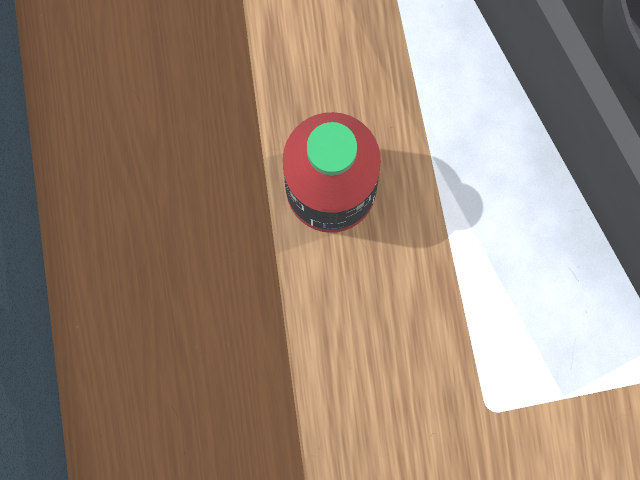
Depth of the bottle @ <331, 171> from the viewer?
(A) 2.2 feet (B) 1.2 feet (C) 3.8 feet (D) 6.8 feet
C
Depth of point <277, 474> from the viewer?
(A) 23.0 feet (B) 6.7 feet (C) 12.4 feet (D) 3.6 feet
B
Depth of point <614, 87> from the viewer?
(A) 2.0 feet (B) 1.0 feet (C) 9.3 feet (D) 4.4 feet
D
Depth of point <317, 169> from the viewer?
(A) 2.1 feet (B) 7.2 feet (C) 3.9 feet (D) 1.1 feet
C
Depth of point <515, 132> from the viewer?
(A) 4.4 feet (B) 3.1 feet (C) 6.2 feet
A
